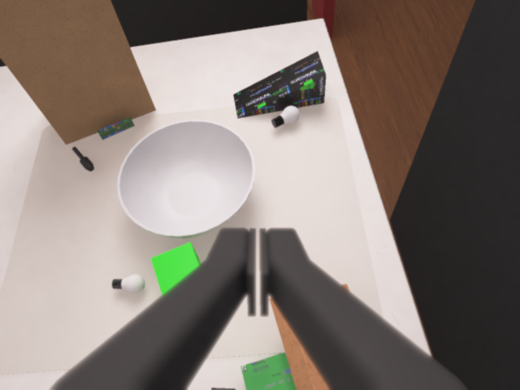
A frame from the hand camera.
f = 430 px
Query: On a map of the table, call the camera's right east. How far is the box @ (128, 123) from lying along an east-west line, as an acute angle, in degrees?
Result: 28
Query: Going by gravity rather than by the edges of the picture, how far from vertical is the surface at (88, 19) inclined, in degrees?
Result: 0
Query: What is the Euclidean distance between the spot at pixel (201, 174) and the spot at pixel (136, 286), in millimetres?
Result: 173
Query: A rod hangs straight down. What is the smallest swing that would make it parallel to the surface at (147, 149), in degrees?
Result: 22
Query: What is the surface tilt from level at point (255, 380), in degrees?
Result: 0
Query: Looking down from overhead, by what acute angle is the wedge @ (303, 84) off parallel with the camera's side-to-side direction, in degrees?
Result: 9
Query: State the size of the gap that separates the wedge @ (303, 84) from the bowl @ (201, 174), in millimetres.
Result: 69
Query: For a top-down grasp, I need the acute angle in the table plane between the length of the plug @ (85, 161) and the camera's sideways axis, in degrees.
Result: 48
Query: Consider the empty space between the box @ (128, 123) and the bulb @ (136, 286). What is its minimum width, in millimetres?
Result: 226
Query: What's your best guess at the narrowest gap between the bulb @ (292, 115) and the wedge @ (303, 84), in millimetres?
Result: 9
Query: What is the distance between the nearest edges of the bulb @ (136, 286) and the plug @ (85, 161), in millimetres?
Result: 174
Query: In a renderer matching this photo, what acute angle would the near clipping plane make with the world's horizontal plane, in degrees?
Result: 31
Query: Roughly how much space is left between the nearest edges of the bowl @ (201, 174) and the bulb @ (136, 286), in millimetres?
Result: 52
